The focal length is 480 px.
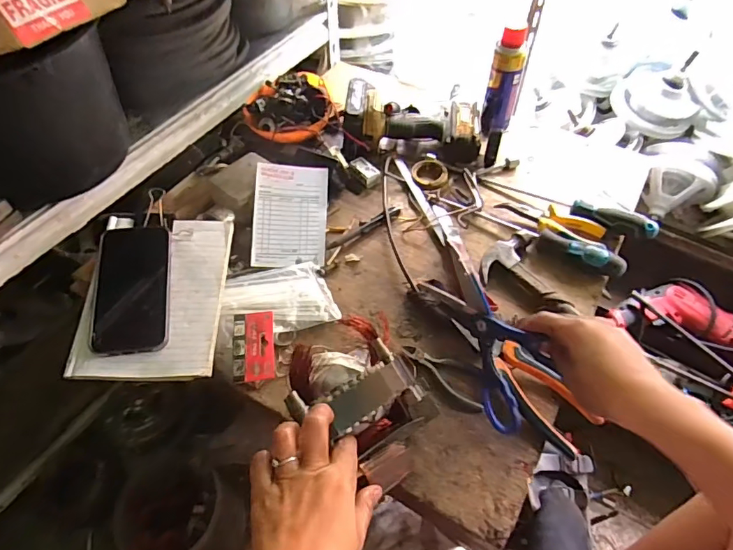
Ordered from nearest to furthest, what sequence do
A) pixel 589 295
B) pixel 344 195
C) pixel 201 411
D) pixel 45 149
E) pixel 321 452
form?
pixel 321 452, pixel 45 149, pixel 589 295, pixel 344 195, pixel 201 411

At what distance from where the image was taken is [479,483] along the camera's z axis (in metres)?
0.480

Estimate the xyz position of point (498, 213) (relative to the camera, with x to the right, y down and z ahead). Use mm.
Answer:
(193, -88, 701)

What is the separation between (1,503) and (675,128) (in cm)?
130.4

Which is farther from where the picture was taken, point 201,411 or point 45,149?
point 201,411

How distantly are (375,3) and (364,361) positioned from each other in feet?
2.661

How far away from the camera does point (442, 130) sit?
763mm

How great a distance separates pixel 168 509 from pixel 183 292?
0.926 feet

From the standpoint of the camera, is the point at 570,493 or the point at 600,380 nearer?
the point at 600,380

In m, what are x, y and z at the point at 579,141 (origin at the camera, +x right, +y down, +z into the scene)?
(0.376, -0.235, 0.853)

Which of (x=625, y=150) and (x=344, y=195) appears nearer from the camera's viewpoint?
(x=344, y=195)

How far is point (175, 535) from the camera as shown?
58.8 centimetres

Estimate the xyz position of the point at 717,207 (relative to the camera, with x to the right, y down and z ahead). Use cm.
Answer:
(59.0, -11.2, 81.1)

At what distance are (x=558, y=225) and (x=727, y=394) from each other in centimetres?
42.7

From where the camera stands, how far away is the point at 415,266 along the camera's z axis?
0.653 m

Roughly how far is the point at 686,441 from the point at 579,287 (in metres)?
0.307

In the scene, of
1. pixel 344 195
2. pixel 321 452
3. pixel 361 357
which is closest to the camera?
pixel 321 452

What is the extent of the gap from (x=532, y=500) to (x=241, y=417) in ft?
1.479

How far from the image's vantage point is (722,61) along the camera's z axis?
833 millimetres

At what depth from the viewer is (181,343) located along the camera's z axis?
0.532m

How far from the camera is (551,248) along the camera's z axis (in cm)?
64.5

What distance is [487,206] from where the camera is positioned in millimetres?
712

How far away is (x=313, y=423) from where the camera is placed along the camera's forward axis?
1.197 ft
